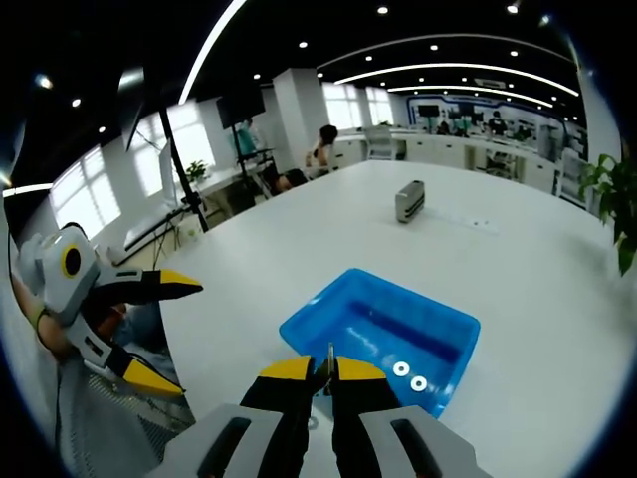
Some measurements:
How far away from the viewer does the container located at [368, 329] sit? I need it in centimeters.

The camera is 23.5 cm from the container located at [368, 329].

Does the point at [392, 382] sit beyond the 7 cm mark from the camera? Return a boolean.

True

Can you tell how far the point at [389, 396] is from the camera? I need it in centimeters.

Close to 6.2 cm.

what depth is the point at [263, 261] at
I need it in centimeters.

I'd say 40.9 cm.

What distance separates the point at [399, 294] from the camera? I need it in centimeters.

I'd estimate 21.2 cm.

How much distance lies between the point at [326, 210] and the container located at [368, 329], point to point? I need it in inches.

The distance is about 15.4 in.

